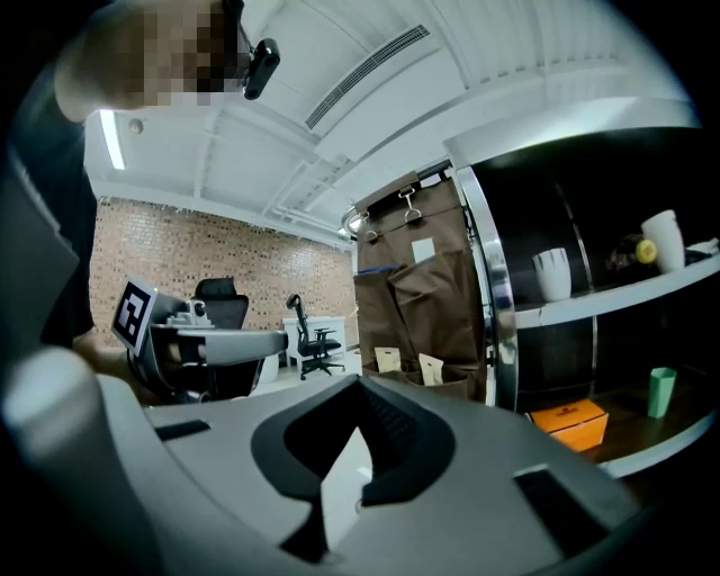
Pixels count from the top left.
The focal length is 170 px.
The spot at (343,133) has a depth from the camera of 137 centimetres.
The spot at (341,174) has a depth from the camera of 215 centimetres.
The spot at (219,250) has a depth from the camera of 212 centimetres.
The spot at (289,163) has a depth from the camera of 190 centimetres.
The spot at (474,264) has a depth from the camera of 24 centimetres.
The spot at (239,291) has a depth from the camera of 226 centimetres.
